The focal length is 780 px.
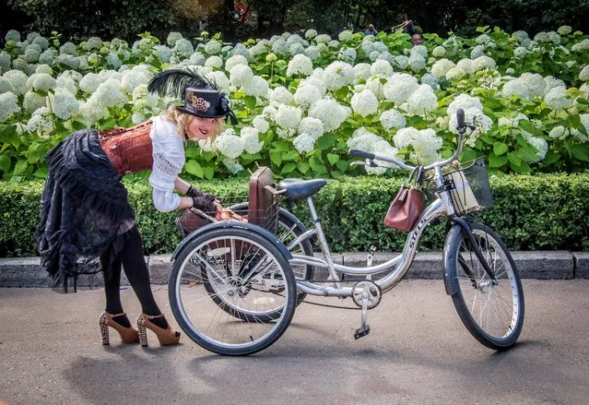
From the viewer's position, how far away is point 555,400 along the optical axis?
3883 mm

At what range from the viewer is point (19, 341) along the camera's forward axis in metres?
4.83

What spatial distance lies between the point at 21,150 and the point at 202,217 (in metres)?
3.21

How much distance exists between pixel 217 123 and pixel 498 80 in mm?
4834

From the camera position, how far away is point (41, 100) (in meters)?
7.58

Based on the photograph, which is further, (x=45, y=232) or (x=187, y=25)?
(x=187, y=25)

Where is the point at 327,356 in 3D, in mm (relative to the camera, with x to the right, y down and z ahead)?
(192, 890, 4531)

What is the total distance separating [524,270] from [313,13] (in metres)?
17.7

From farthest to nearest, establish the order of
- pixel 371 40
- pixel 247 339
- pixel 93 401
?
pixel 371 40 > pixel 247 339 > pixel 93 401

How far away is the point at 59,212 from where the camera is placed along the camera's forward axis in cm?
442

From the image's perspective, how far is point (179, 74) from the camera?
4.45 metres

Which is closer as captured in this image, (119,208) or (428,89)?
(119,208)

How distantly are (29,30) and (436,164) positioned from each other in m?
16.6

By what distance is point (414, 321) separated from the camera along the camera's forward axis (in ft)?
16.7

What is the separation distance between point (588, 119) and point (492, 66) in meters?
2.03

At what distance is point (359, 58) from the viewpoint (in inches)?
448

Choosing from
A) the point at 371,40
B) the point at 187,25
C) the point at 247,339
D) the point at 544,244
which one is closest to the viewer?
the point at 247,339

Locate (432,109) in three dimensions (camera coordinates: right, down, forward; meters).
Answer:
(1.24, -0.84, 7.05)

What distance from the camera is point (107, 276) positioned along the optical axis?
462 cm

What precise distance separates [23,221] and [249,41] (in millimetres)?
6732

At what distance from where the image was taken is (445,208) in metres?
4.47

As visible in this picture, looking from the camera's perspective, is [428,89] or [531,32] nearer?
[428,89]

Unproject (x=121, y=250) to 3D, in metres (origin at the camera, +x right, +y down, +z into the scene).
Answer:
(-1.00, 0.28, 4.50)
